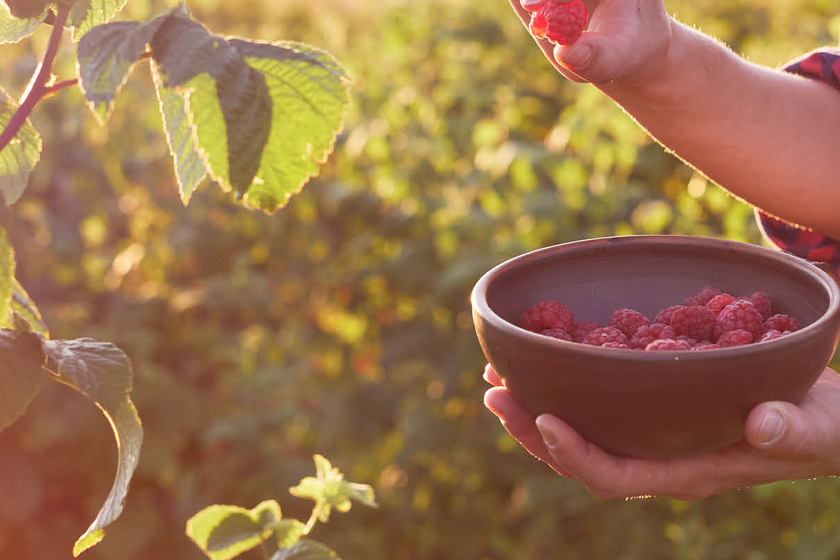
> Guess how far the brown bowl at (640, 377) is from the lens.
73 centimetres
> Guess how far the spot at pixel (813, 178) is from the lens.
99 centimetres
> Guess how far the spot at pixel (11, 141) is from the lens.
70 centimetres
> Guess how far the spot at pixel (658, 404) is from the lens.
74 centimetres
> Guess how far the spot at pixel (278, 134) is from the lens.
65 centimetres
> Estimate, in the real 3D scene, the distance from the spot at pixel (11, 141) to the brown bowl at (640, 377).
30 centimetres
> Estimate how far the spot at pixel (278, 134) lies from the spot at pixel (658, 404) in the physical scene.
23 centimetres
